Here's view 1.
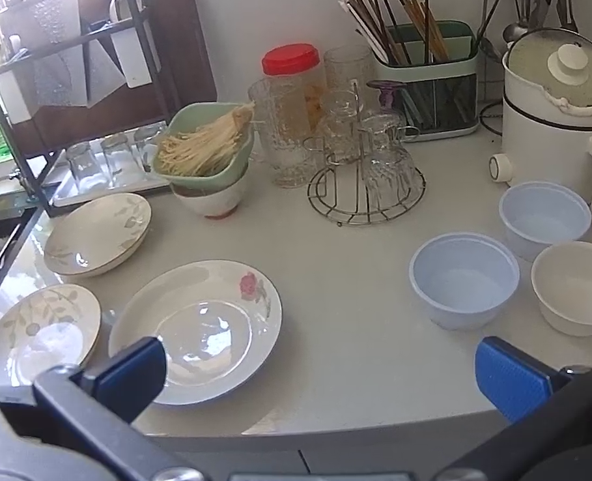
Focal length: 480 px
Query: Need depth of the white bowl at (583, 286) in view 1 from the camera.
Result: ~0.476 m.
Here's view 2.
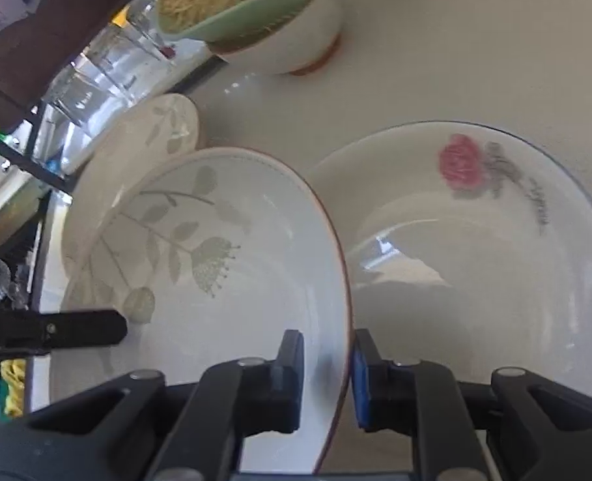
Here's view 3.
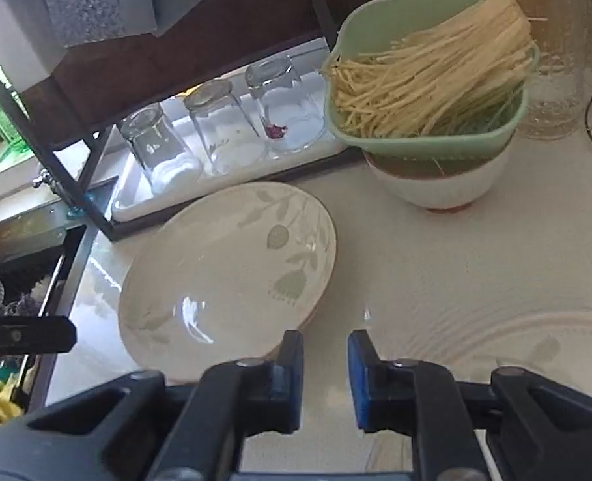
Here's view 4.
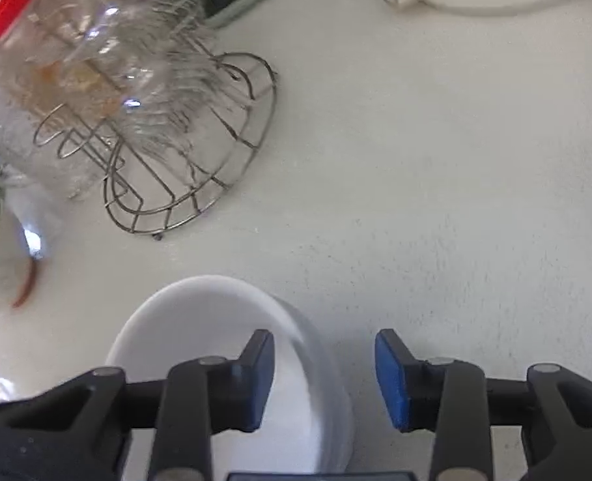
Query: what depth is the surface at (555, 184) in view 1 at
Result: ~0.553 m.
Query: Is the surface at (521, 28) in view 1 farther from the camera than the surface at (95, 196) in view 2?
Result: Yep.
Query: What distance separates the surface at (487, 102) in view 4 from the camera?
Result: ~0.247 m.
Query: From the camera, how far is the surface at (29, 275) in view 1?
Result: ~0.685 m.
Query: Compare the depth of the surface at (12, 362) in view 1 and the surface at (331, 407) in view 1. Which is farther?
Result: The surface at (12, 362) in view 1.
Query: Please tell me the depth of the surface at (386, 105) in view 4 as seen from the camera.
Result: ~0.281 m.
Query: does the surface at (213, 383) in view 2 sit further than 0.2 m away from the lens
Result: Nope.
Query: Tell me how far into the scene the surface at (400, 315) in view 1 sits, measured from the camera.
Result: ~0.512 m.
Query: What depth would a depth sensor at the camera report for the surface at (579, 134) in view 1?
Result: ~0.498 m.
